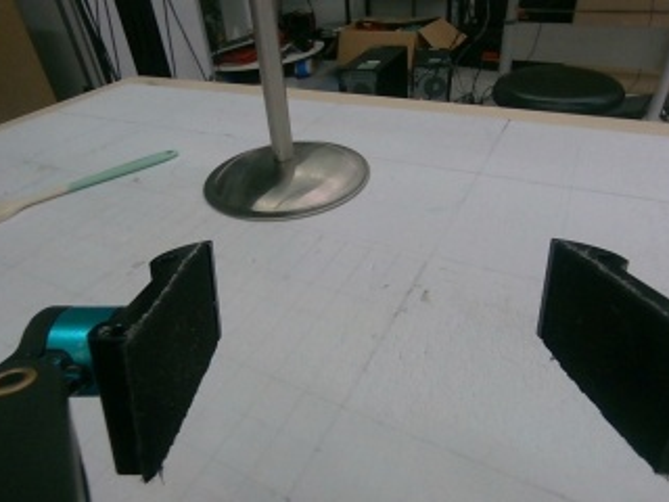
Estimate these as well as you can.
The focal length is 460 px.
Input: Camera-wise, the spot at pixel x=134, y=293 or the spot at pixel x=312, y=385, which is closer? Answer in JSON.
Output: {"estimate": "spot at pixel x=312, y=385"}
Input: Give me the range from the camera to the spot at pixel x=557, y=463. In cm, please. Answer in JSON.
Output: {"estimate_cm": 18.5}
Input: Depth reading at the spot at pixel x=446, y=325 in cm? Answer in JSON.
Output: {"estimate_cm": 25.0}
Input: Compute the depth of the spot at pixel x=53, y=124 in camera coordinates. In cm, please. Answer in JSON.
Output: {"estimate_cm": 59.3}
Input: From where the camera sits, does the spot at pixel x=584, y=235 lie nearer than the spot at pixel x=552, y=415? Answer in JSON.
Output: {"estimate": false}
